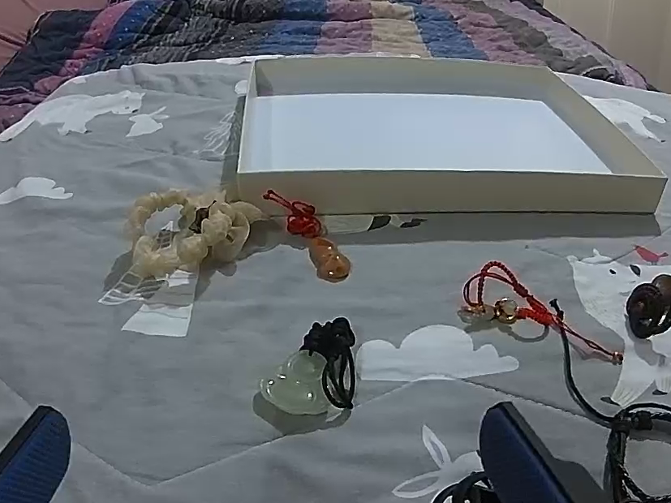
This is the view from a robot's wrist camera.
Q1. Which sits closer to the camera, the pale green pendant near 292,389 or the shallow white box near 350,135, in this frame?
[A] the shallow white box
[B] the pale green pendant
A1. B

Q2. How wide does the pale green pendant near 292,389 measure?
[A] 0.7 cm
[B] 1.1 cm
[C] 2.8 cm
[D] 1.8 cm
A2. C

